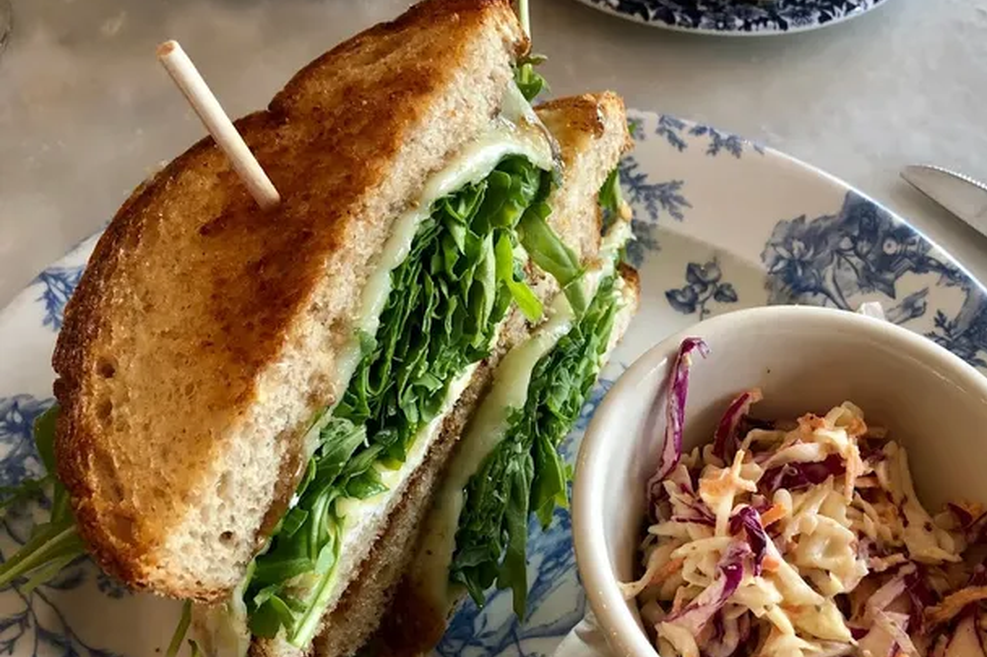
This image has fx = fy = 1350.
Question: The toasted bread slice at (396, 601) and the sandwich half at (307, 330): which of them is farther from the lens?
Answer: It would be the toasted bread slice.

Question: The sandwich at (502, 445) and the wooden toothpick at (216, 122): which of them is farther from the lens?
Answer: It would be the sandwich.

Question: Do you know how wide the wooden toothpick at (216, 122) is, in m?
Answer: I'd say 0.004 m.

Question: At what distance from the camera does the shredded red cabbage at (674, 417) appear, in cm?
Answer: It's roughly 24.9 cm from the lens.

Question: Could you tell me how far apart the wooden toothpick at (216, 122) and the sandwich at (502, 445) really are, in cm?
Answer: The distance is about 8.7 cm.

